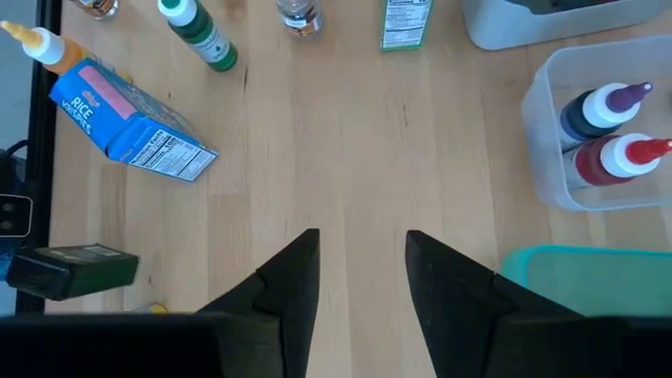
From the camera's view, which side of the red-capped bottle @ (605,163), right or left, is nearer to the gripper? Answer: Left.
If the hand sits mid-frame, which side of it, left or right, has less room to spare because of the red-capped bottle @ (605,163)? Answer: Right.
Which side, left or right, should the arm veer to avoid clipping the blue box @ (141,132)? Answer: Right.
